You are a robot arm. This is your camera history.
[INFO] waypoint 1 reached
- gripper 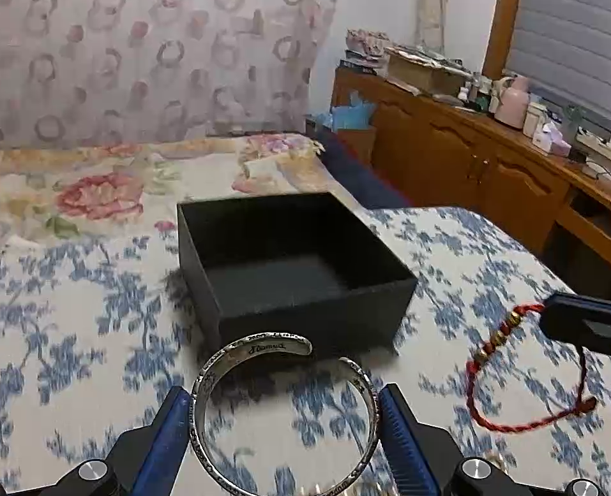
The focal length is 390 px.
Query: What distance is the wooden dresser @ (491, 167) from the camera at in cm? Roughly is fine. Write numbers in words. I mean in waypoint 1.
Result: one hundred forty-one centimetres
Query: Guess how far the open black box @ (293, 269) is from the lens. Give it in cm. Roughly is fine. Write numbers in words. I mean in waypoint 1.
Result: thirty-three centimetres
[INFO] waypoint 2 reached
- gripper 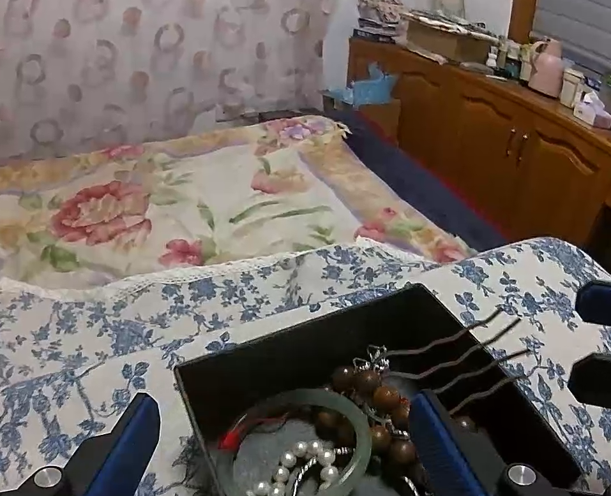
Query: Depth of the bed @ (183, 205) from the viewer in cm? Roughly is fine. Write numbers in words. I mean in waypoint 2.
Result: eighty-nine centimetres
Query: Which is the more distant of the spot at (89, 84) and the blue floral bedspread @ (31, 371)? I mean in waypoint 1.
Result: the spot at (89, 84)
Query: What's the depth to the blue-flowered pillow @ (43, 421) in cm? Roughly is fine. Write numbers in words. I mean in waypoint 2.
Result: seventeen centimetres
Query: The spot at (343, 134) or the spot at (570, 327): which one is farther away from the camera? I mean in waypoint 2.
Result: the spot at (343, 134)
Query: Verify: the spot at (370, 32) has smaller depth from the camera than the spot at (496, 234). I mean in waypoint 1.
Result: no
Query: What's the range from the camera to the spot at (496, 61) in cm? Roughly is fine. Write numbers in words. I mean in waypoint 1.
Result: one hundred seventy centimetres
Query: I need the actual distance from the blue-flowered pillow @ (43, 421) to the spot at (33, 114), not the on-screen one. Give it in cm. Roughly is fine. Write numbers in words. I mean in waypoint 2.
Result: one hundred eighty-two centimetres
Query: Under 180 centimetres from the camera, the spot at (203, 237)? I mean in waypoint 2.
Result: yes
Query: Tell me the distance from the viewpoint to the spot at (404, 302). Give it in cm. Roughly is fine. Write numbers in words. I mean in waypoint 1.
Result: twenty-five centimetres
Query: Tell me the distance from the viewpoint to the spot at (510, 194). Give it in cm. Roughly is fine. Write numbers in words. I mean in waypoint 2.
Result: one hundred thirty-five centimetres
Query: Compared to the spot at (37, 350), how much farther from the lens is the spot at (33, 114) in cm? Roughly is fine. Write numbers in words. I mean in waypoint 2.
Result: one hundred centimetres
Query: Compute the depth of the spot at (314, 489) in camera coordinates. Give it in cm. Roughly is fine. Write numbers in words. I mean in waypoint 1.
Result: seventeen centimetres
